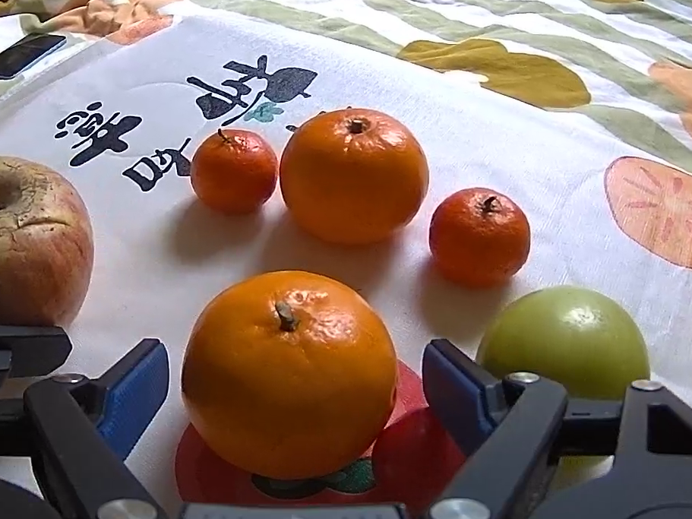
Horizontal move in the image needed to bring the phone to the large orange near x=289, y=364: right.
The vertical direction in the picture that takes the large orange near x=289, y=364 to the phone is up.
